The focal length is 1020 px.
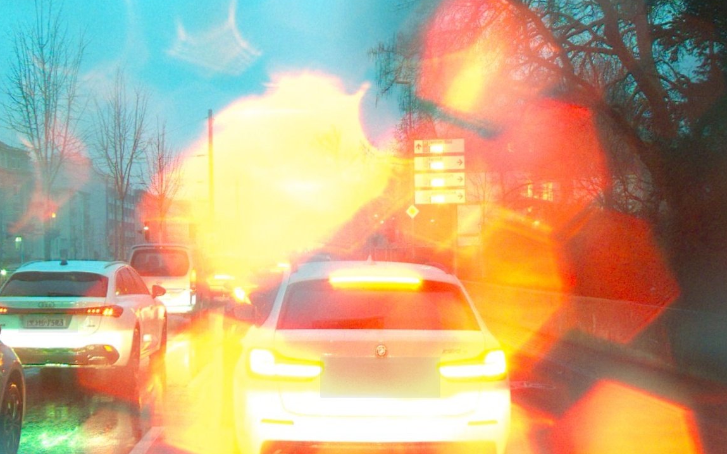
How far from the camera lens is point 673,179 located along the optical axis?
15.7m

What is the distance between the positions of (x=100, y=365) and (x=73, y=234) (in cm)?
149

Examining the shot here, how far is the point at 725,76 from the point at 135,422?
990 cm

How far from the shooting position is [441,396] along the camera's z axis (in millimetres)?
6119

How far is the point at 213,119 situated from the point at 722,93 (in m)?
48.8

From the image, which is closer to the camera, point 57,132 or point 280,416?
point 280,416

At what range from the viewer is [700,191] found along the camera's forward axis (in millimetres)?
16220

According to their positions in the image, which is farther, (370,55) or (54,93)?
(370,55)

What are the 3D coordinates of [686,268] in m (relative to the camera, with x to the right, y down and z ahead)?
(5.29, 0.66, 16.97)

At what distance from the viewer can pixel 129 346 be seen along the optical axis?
39.2ft

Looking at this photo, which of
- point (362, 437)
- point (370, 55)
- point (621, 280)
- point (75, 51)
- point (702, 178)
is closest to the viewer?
point (362, 437)

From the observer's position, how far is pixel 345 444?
19.7ft

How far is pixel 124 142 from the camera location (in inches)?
1346

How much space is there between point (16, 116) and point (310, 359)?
763 inches

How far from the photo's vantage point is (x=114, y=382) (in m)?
11.7

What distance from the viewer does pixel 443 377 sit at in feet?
20.2

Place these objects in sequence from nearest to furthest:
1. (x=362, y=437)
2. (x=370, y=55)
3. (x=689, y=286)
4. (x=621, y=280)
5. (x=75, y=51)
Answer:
(x=362, y=437) → (x=689, y=286) → (x=621, y=280) → (x=75, y=51) → (x=370, y=55)

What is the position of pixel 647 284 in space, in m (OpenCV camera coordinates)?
(5.23, 1.01, 19.00)

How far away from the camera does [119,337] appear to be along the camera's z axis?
1188cm

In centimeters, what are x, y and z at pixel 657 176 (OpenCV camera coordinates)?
(458, -74, 1617)

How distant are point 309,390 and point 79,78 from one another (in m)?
19.8

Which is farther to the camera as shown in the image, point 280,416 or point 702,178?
point 702,178

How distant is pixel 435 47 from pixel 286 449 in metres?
24.6
